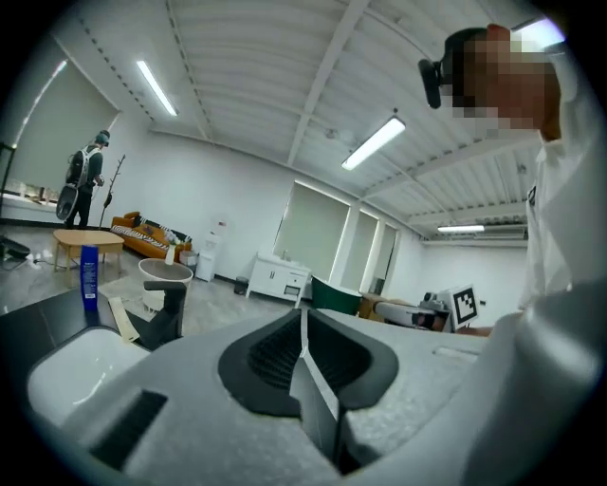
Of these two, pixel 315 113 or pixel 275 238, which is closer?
pixel 315 113

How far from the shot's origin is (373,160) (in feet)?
7.25

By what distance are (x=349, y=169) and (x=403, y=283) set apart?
392.0 centimetres

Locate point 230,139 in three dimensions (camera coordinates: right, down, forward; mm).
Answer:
(-1563, -2176, 2538)

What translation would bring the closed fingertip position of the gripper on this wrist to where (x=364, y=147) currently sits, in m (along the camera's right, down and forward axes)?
(0.800, -1.268, 1.511)

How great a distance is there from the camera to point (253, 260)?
116.68 inches

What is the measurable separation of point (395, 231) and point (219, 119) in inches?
212.58

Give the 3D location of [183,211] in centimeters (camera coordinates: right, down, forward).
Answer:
(-257.6, -61.3, 253.7)

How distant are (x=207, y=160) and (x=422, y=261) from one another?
6.96m

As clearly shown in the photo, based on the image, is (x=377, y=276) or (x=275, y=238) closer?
(x=275, y=238)

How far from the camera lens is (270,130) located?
219.0 cm

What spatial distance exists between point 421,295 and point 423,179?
3.73 meters

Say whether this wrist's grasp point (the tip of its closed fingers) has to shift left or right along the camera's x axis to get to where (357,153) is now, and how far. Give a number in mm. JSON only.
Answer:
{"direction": "right", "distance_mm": 754}

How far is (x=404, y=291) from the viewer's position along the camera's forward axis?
12.912 feet

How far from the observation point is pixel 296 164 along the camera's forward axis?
2.89m

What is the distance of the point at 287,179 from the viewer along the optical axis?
3124mm

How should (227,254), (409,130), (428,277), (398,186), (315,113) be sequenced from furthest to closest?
(428,277) > (227,254) > (398,186) > (315,113) > (409,130)

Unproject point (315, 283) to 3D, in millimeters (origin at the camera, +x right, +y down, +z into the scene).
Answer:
(245, 894, 2854)

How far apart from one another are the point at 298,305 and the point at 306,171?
2.81m

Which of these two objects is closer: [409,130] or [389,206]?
[409,130]

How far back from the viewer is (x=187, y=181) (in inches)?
99.50

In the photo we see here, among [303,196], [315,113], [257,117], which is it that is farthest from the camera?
[303,196]

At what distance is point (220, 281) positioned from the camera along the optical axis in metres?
2.68

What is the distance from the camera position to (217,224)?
2.47m

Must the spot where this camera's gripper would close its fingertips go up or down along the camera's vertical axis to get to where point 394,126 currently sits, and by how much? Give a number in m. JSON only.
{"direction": "up", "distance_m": 1.255}

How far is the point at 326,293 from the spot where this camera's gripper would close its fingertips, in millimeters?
2757

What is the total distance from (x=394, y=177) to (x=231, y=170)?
3.36 m
